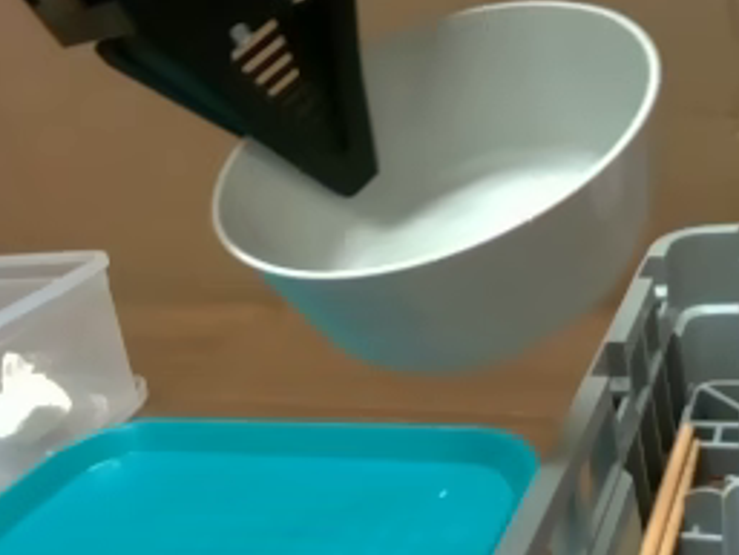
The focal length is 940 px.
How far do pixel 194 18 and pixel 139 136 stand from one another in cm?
57.1

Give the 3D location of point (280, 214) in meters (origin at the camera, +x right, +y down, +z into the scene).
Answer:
(-0.024, -0.018, 0.280)

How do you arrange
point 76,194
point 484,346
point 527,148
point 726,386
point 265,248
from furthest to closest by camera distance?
point 76,194, point 726,386, point 527,148, point 265,248, point 484,346

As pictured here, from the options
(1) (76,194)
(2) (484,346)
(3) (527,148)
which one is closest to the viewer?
(2) (484,346)

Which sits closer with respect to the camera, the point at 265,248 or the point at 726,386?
the point at 265,248

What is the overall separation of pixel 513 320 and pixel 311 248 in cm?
8.1

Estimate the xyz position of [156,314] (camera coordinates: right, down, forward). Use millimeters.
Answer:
(-176, 34, 833)

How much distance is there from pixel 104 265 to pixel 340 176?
0.360m

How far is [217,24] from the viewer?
24.6 cm

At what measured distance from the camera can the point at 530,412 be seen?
52.7 cm

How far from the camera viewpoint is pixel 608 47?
0.261m

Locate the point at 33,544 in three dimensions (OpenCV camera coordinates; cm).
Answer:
(-17.3, 14.1, 50.8)

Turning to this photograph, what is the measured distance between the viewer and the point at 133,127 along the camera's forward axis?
0.794 meters

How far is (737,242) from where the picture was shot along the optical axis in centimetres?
44.5

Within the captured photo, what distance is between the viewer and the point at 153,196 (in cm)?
81.4

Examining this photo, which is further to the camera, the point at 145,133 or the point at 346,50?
the point at 145,133

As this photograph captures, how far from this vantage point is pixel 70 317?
59.0 centimetres

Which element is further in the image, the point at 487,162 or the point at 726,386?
the point at 726,386

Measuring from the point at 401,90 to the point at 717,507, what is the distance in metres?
0.211

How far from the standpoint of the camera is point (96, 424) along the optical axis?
618 mm

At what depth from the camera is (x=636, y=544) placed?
33.8 centimetres

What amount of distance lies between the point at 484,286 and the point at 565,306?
0.084ft

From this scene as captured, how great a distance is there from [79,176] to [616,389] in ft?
1.997
